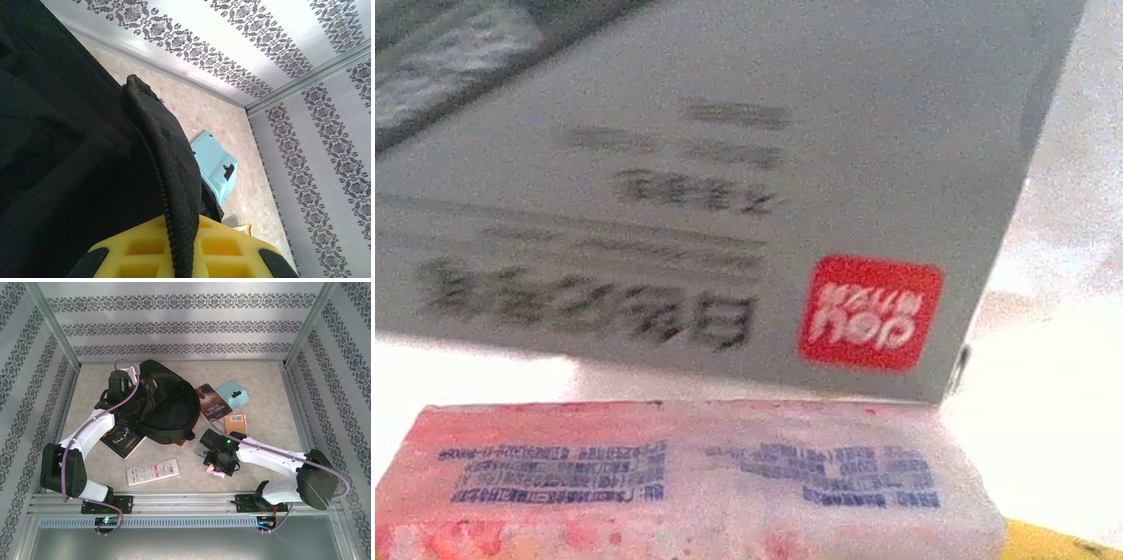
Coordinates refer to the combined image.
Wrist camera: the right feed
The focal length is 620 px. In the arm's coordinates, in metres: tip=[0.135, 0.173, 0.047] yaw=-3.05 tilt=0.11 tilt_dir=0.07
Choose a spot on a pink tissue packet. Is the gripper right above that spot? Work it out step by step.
Pink tissue packet: at (678, 541)
Where the gripper would land: (681, 530)
Error right in the image ≈ 0.001 m
Error up in the image ≈ 0.018 m
Image right, in the arm's axes = (cos(yaw), sin(yaw)) = (cos(-3.05), sin(-3.05)) = (-0.996, -0.091)
Image up, in the arm's axes = (-sin(yaw), cos(yaw)) = (0.091, -0.996)
Move = error right × image right + error up × image up = 0.001 × (-0.996, -0.091) + 0.018 × (0.091, -0.996) = (0.001, -0.018) m
New position = tip + move = (0.135, 0.173) + (0.001, -0.018) = (0.136, 0.155) m
Distance to move = √(0.001² + (-0.018)²) = 0.018 m
Lined up (within 0.02 m)? 0.018 < 0.02, so yes
